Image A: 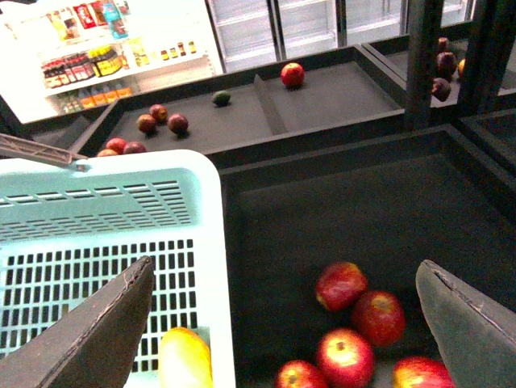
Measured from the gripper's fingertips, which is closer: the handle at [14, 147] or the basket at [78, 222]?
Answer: handle
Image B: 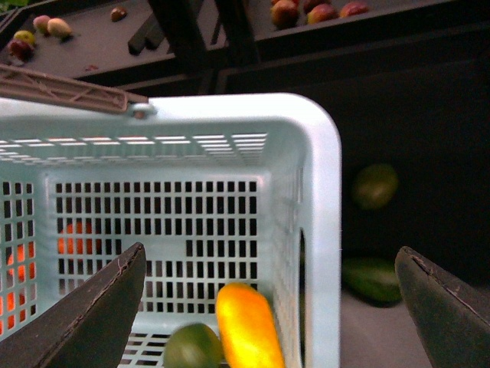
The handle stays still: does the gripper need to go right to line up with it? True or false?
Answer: false
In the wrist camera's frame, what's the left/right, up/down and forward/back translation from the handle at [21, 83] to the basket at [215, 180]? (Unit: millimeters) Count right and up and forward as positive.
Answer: +65, -39, +259
